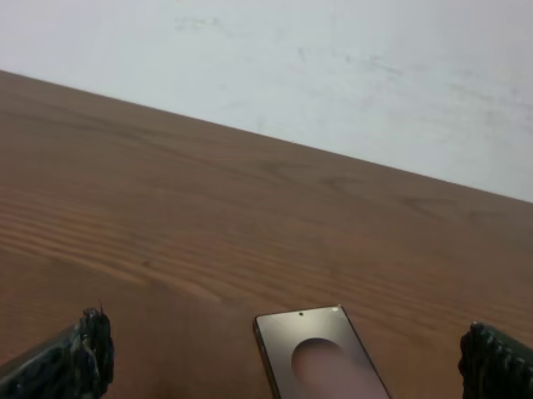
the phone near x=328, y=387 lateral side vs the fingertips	right
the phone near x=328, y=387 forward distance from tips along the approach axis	11.4cm
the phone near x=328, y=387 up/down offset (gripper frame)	15.4cm down
